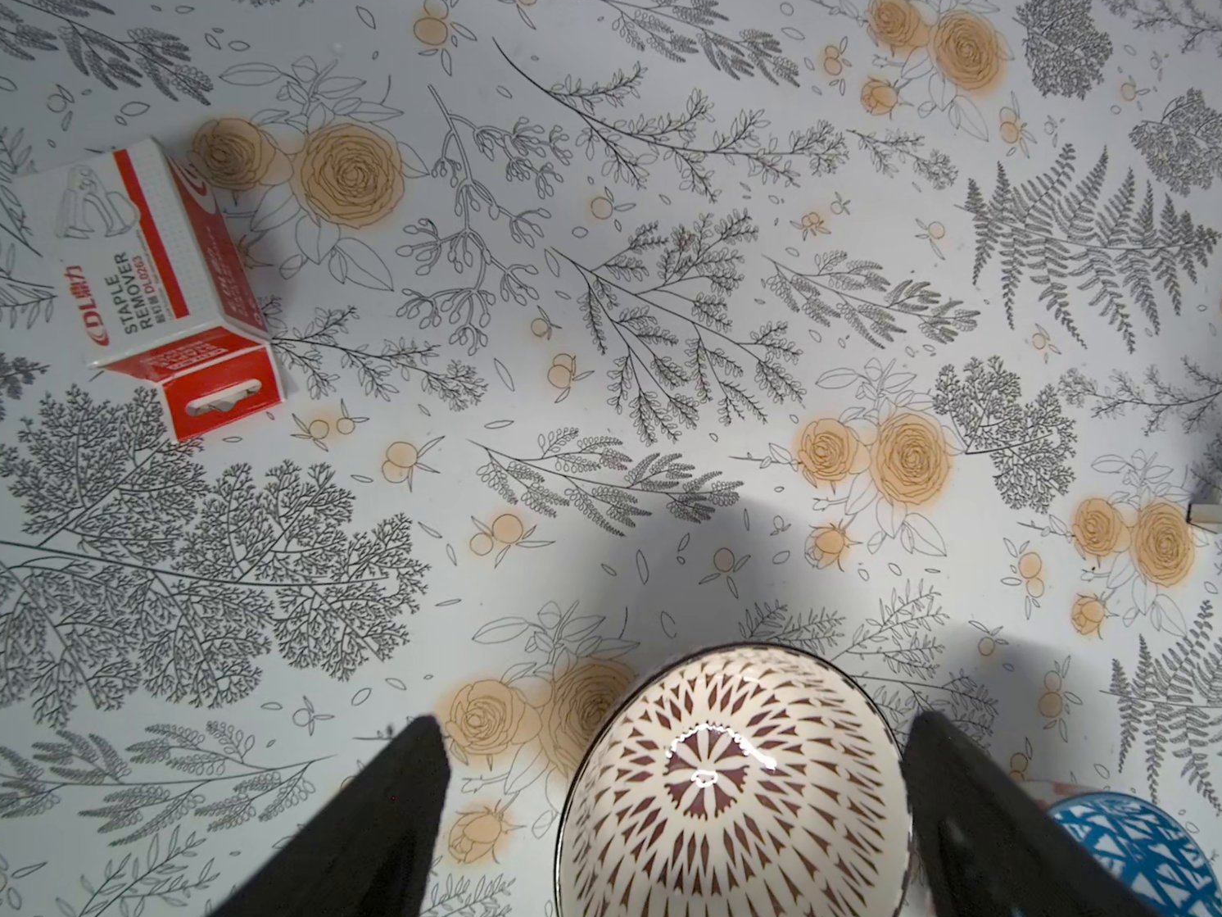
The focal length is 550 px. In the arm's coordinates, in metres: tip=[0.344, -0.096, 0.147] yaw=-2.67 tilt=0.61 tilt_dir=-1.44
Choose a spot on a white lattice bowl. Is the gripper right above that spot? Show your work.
White lattice bowl: pixel (726, 787)
Going straight down, the gripper lands at: (595, 593)
Error right in the image ≈ 0.049 m
Error up in the image ≈ -0.069 m
Image right, in the arm's axes = (cos(yaw), sin(yaw)) = (cos(-2.67), sin(-2.67)) = (-0.891, -0.454)
Image up, in the arm's axes = (-sin(yaw), cos(yaw)) = (0.454, -0.891)
Move = error right × image right + error up × image up = 0.049 × (-0.891, -0.454) + (-0.069) × (0.454, -0.891) = (-0.075, 0.039) m
Target = tip + move = (0.344, -0.096) + (-0.075, 0.039) = (0.269, -0.057) m
Length of the move = √((-0.075)² + 0.039²) = 0.085 m
Lined up (within 0.02 m)? 0.085 ≥ 0.02, so no
